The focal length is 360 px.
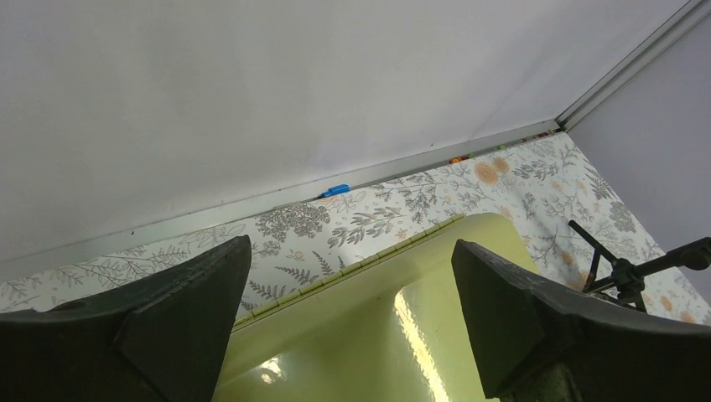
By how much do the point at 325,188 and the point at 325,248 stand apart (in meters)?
0.085

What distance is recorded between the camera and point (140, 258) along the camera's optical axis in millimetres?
327

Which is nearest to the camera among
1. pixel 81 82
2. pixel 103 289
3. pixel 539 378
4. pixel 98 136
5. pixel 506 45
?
pixel 539 378

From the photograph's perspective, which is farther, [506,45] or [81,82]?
[506,45]

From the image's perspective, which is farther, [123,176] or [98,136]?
[123,176]

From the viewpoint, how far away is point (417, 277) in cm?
17.4

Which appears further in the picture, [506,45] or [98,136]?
[506,45]

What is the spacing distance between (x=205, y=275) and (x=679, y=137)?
2.458 feet

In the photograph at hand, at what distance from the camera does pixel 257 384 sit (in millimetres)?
131

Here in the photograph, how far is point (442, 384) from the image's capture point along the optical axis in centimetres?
15.9

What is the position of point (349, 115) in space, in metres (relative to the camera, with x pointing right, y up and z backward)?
(-0.008, 0.087, -0.354)

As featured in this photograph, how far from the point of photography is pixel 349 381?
145 millimetres

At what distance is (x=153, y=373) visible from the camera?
3.04 inches

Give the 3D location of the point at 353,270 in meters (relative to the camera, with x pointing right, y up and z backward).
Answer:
(-0.002, -0.034, -0.189)

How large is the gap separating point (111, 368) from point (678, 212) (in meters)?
0.802

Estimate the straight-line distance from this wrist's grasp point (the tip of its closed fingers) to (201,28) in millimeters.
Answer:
159

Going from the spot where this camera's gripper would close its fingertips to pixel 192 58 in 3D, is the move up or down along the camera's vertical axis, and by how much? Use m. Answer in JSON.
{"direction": "up", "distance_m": 0.109}

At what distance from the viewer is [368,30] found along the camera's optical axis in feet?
0.874

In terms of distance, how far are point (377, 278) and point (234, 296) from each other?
0.223 feet

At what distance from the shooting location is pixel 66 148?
233mm

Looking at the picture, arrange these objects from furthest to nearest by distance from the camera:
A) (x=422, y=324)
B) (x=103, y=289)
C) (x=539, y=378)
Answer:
(x=103, y=289), (x=422, y=324), (x=539, y=378)

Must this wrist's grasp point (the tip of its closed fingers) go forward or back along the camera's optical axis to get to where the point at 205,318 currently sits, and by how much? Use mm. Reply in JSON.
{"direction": "back", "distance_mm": 46}

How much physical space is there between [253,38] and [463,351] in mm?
217

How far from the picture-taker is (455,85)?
0.404m

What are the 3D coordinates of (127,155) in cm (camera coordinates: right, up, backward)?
(-17.0, 3.7, -26.4)

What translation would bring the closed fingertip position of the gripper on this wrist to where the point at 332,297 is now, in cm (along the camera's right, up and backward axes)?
(-0.9, -2.2, -1.0)

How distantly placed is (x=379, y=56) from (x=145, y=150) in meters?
0.198
